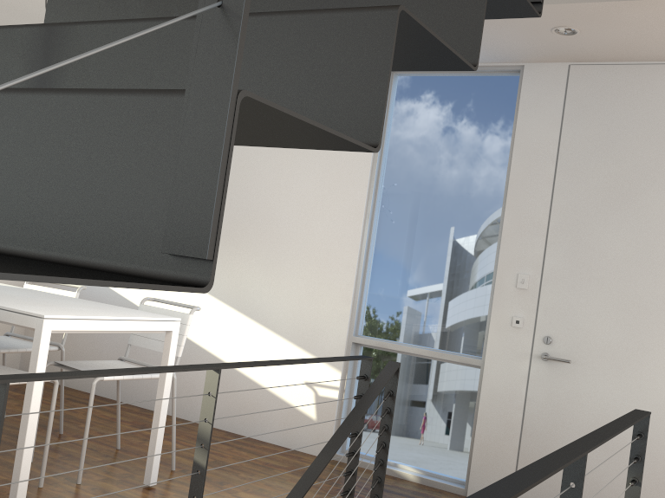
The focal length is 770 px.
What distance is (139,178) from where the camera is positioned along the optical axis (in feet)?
2.23

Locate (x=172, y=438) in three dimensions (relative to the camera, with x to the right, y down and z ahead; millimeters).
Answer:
(-736, 878, 3601)

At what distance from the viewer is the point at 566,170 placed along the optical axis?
367 centimetres

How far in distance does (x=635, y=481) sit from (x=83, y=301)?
2434 millimetres

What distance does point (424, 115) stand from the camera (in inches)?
164

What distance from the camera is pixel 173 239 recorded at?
64 cm

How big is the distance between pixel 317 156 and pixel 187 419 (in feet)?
5.86

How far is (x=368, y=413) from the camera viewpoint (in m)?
4.21

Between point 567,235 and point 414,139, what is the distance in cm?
103

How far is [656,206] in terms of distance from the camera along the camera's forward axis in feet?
11.3

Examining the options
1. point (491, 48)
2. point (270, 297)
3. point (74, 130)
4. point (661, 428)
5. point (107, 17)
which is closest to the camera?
point (74, 130)

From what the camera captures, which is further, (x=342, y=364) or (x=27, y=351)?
(x=342, y=364)

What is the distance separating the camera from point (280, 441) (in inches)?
172

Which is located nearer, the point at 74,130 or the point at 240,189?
the point at 74,130

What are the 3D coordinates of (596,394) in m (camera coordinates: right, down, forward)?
(1.22, 0.68, 3.50)

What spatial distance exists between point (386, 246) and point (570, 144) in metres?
1.13

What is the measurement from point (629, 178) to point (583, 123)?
1.17ft

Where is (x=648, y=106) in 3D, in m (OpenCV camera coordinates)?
(1.47, -0.66, 3.50)

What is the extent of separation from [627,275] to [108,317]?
2274 mm

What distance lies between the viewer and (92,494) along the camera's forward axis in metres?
3.14

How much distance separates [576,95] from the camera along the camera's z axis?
368 centimetres

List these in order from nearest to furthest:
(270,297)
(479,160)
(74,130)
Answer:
(74,130)
(479,160)
(270,297)

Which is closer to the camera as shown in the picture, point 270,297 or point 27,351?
point 27,351
